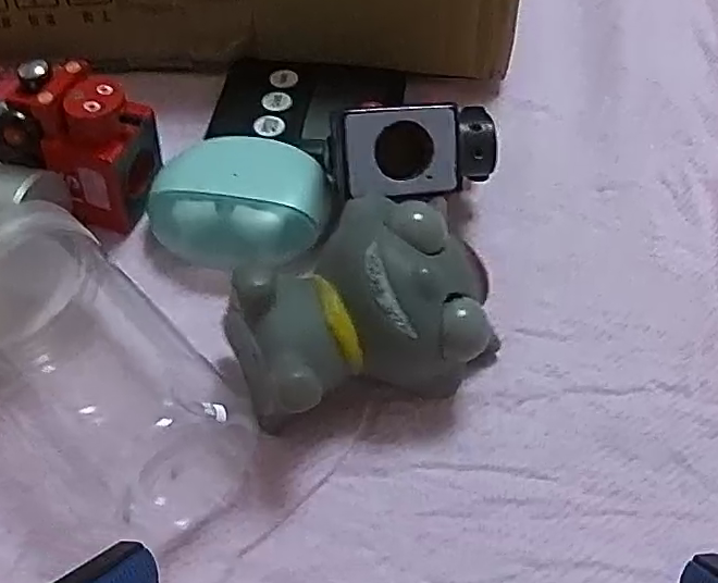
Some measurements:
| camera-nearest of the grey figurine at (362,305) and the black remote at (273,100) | The grey figurine. |
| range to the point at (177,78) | 31.2 centimeters. |
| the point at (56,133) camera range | 24.0 centimeters. |
